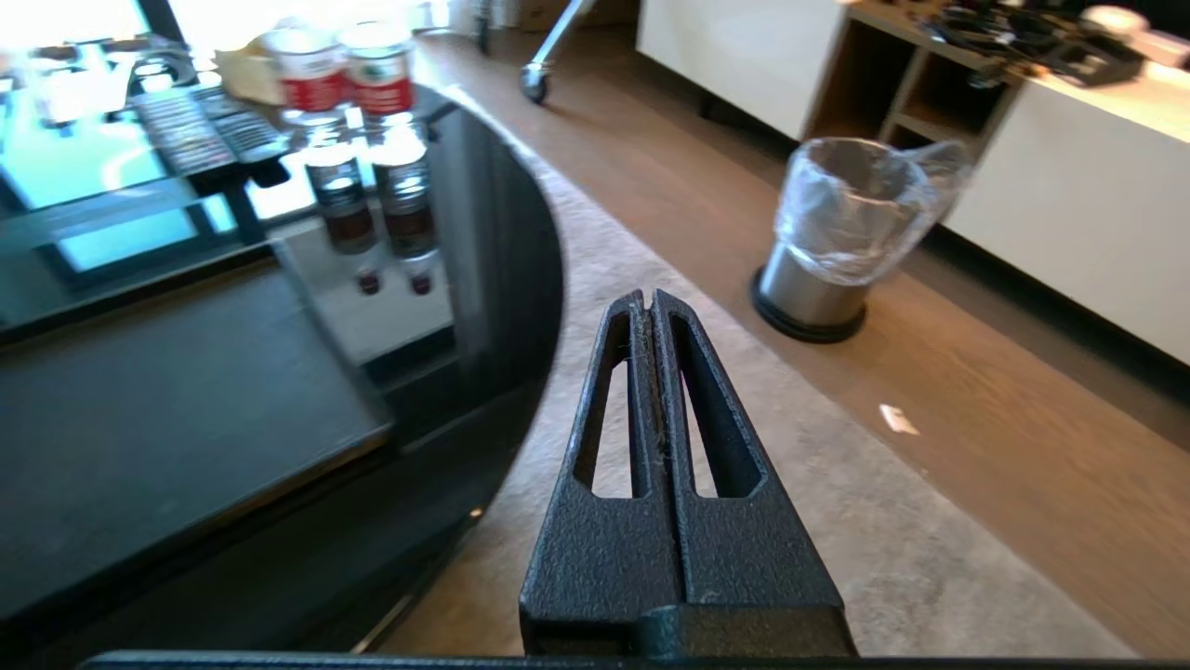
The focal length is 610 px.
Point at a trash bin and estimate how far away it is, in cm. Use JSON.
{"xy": [869, 231], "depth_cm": 93.4}
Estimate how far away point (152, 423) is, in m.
0.411
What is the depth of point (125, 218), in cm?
57.4
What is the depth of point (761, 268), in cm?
123.9
